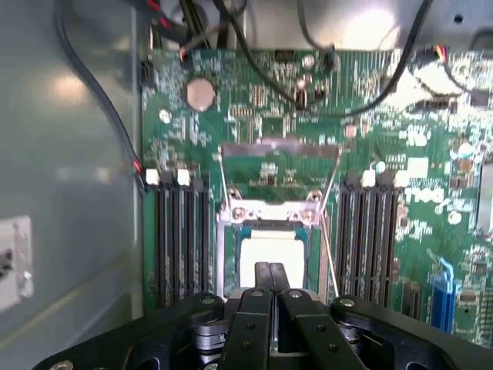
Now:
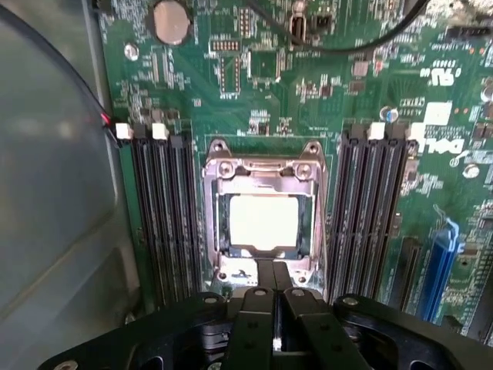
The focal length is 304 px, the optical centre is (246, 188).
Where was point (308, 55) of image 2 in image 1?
[308, 121]
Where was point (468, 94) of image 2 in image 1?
[440, 152]
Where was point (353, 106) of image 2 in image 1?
[347, 161]
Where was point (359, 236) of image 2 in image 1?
[362, 281]
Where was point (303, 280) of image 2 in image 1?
hidden
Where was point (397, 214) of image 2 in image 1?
[395, 259]
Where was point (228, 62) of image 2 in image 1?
[243, 125]
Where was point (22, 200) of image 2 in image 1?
[70, 217]
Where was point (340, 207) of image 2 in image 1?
[343, 252]
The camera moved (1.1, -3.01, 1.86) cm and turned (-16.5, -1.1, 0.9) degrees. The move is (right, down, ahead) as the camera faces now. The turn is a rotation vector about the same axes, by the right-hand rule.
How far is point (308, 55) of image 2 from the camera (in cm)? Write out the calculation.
In image 1: (308, 121)
Lens distortion: small
With the camera's turn undone = (308, 121) rotated by (16.5, 1.1, -0.9) degrees = (320, 18)
Shift in y = 18 - 55 = -37 px
Pixels from centre = 18 - 188 = -170 px
Depth = (focal length * move down - pixels from centre * move ahead) / shift = (304 * (-3.01) - (-170) * 1.86) / (-37) = (-915.04 - (-316.2)) / (-37) = -598.84 / (-37) = 16.2 cm
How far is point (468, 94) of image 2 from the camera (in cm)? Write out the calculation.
In image 1: (440, 152)
Lens distortion: small
With the camera's turn undone = (440, 152) rotated by (16.5, 1.1, -0.9) degrees = (464, 53)
Shift in y = 53 - 94 = -41 px
Pixels from centre = 53 - 188 = -135 px
Depth = (focal length * move down - pixels from centre * move ahead) / shift = (304 * (-3.01) - (-135) * 1.86) / (-41) = (-915.04 - (-251.1)) / (-41) = -663.94 / (-41) = 16.2 cm
